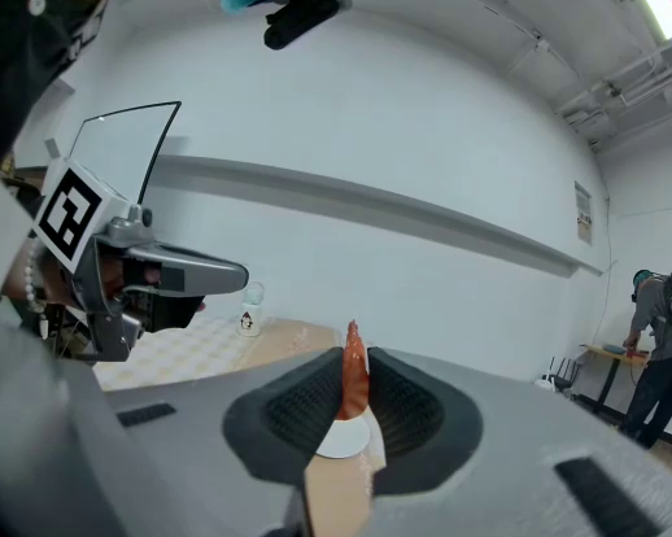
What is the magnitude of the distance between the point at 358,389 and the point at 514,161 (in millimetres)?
1577

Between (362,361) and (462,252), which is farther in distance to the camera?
(462,252)

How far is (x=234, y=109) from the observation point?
2.745ft

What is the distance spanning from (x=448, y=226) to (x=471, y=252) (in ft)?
0.743

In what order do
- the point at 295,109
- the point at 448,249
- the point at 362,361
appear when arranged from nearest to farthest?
the point at 362,361 → the point at 295,109 → the point at 448,249

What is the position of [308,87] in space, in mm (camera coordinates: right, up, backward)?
(-178, 999, -838)

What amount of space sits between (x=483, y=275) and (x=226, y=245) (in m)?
1.545

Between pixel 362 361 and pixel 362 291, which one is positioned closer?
pixel 362 361

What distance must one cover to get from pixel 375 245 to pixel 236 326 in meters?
0.777

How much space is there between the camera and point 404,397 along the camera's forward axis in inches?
2.97

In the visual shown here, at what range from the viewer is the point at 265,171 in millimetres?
939

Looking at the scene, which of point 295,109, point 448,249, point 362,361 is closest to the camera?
point 362,361

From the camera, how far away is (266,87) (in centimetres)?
83.2

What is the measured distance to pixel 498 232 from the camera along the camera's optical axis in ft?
3.168

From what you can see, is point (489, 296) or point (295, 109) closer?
point (295, 109)

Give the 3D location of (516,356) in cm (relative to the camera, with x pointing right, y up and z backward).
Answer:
(131.5, -68.3, -105.0)

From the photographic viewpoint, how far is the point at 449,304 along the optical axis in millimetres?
1040

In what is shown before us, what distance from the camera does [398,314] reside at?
1.040 m

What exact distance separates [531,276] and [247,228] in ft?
6.319

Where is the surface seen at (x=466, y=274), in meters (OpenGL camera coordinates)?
(0.784, -0.045, -1.035)

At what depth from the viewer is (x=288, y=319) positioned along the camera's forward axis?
3.376ft

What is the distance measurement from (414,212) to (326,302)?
0.705m

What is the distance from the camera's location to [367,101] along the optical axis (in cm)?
85.0
